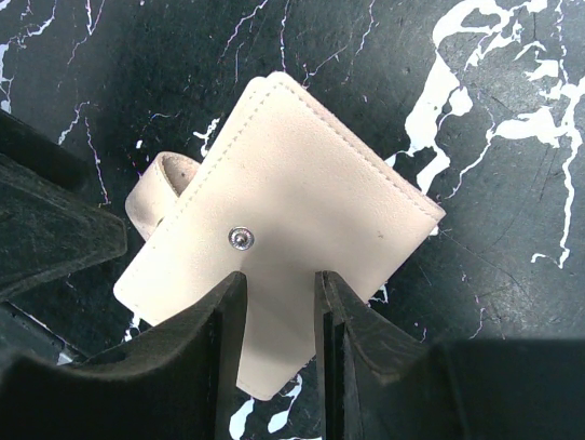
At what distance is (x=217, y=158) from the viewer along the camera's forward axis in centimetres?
14.1

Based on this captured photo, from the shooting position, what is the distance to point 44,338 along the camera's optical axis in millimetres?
221

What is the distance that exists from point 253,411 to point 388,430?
150mm

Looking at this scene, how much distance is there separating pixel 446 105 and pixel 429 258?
0.173 feet

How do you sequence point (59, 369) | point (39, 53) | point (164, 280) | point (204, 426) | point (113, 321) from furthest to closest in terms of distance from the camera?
point (113, 321) → point (39, 53) → point (164, 280) → point (204, 426) → point (59, 369)

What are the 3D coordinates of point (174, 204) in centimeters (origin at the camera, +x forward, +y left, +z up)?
(15.7, 4.3, 0.5)

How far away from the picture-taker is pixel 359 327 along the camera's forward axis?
0.091 m

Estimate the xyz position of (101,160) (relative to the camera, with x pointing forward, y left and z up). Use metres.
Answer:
(0.182, 0.081, 0.025)

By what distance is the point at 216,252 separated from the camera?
151 millimetres

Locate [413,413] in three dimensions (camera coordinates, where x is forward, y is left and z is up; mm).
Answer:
(46, -13, -21)

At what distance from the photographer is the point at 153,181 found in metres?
0.156

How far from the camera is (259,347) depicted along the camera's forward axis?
16.2cm

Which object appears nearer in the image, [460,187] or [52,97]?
[460,187]

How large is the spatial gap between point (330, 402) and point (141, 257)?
0.089 metres

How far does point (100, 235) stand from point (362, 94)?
0.095 meters

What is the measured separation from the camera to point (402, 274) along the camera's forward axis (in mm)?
155

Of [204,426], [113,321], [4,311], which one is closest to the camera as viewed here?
[204,426]

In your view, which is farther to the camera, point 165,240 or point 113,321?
point 113,321

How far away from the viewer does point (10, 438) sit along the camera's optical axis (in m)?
0.031

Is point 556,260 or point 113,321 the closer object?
point 556,260

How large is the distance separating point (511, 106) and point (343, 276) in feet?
0.251

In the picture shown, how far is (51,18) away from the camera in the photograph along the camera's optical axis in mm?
173

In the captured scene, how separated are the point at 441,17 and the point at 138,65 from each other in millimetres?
112
